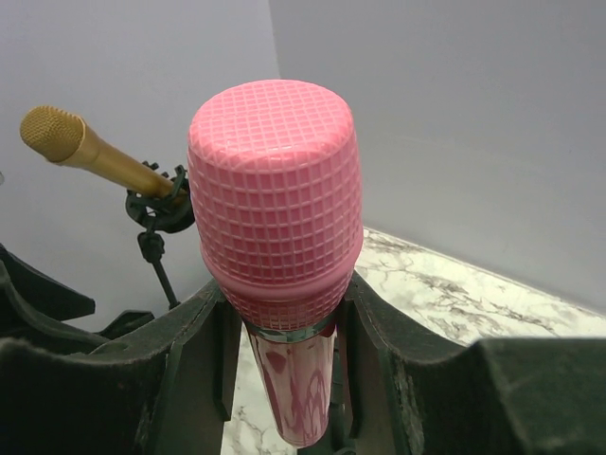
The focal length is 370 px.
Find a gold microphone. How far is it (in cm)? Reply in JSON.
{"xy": [53, 132], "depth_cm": 31.2}
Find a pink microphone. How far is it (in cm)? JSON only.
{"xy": [275, 160], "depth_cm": 6.8}
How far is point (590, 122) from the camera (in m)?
0.513
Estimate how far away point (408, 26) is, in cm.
59.5
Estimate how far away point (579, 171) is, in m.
0.552
